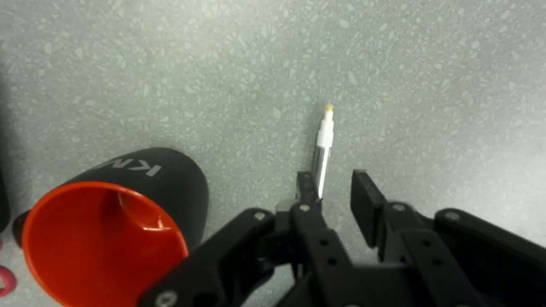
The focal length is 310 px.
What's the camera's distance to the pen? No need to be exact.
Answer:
225 mm.
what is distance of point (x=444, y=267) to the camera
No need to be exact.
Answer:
86 mm.
